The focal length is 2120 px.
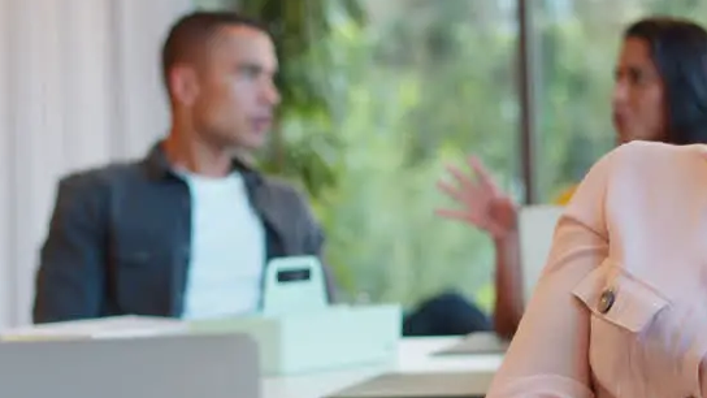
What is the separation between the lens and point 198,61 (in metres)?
4.98

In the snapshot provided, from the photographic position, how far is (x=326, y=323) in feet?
11.0

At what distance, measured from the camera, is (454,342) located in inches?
154

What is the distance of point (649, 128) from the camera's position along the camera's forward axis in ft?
15.0

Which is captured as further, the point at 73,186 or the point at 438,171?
the point at 438,171

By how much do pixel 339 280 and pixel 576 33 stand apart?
3.75 feet

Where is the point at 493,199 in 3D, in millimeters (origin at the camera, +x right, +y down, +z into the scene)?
(271, 1, 4132)

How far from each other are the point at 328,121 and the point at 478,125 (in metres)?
0.51

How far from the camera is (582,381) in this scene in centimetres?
210

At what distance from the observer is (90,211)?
468 cm

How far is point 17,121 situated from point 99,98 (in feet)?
0.92

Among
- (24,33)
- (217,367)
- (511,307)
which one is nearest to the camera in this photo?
(217,367)

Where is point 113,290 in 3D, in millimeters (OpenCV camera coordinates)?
(-532, 203, 4687)

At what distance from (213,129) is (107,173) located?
0.27 meters

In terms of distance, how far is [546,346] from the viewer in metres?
2.09

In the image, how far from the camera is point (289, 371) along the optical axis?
10.9 ft

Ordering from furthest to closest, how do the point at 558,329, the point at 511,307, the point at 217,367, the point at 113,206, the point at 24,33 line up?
the point at 24,33
the point at 113,206
the point at 511,307
the point at 558,329
the point at 217,367

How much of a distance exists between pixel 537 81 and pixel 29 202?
1.73 metres

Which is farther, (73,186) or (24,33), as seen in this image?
(24,33)

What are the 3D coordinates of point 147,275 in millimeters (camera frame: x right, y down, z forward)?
(-457, 169, 4686)

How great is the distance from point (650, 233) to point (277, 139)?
16.6 ft

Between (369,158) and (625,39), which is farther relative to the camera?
(369,158)

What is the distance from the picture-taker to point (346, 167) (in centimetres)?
722
